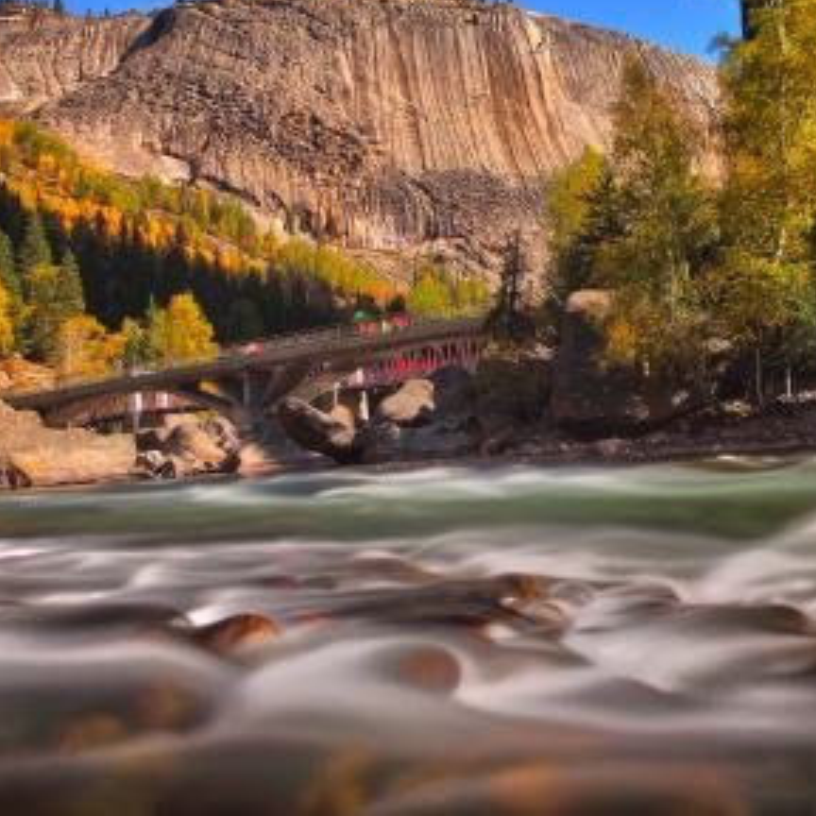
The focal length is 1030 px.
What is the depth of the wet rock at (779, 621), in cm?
505.3
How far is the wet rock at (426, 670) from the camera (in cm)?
409.2
